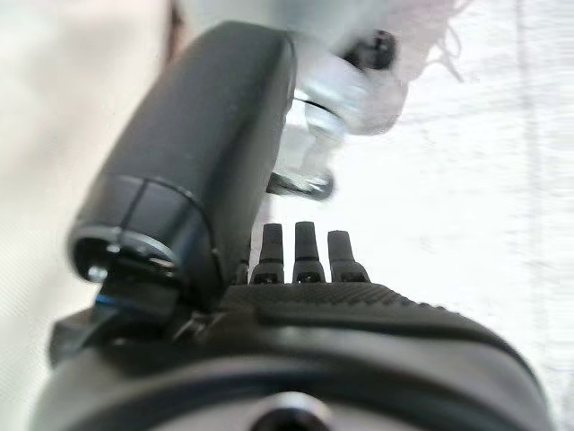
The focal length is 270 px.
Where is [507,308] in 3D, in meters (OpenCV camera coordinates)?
(0.435, 0.170, 0.485)

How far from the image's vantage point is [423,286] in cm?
51.5

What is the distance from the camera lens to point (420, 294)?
0.517 m

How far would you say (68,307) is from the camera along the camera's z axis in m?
0.287

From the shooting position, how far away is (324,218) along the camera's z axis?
56.3cm

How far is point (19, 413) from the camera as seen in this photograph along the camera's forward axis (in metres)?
0.253

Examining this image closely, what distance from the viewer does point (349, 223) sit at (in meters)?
0.552

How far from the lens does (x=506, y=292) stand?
0.486 meters

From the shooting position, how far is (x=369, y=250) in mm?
540

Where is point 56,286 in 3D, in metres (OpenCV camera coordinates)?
(-0.216, 0.075, 0.280)

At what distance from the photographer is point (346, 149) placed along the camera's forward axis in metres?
0.559
